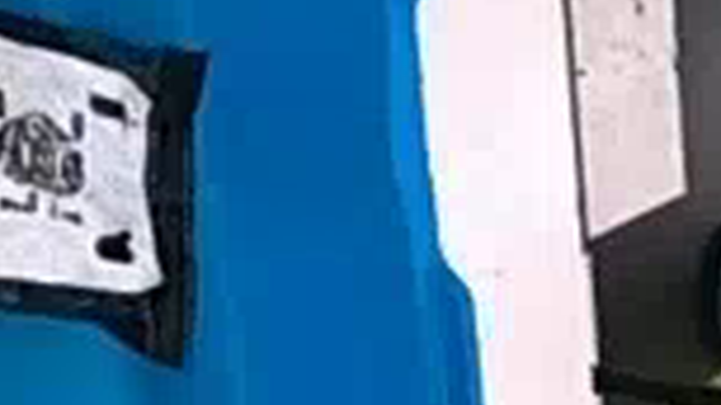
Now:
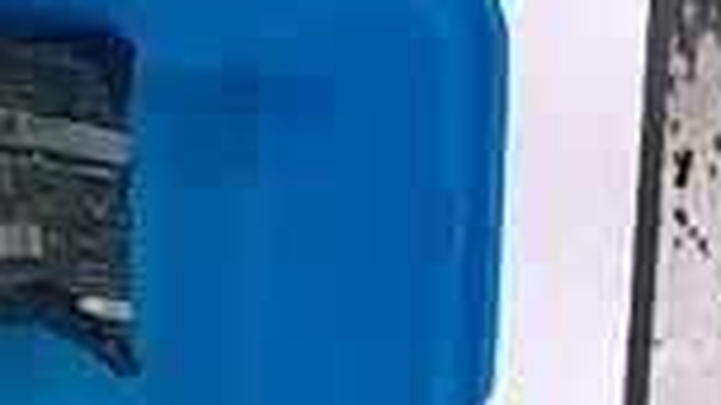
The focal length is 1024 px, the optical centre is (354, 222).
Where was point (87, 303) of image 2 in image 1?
out of view
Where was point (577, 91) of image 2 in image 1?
out of view
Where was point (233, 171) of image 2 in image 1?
out of view
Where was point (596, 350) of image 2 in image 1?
out of view
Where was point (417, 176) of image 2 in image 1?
out of view
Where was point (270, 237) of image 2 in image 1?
out of view
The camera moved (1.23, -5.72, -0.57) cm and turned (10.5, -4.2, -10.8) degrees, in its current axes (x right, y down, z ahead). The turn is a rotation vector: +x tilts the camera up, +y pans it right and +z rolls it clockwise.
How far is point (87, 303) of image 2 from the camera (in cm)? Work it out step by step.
Match in image 1: out of view, so can't triangulate
Depth ≈ 22.6 cm
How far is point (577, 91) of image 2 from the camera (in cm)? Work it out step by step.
Match in image 1: out of view, so can't triangulate
Depth ≈ 41.8 cm
